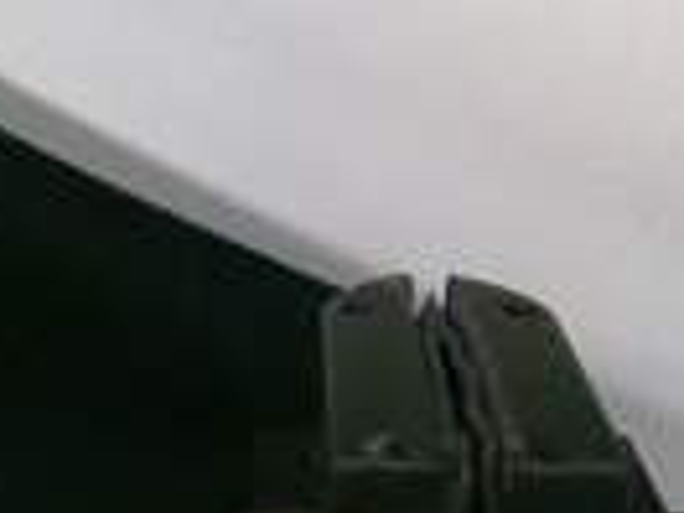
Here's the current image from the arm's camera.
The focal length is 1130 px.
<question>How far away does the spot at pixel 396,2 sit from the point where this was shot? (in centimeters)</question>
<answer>27</answer>
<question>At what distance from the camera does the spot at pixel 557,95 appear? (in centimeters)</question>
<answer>25</answer>
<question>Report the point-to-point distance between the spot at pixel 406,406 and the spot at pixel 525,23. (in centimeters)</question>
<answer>19</answer>
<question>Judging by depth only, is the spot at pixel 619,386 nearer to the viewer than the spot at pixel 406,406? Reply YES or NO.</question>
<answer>NO</answer>
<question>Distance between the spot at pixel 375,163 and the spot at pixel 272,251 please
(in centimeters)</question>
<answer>3</answer>
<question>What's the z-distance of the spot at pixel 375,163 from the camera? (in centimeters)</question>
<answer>24</answer>
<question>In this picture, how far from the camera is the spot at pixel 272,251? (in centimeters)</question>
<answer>24</answer>
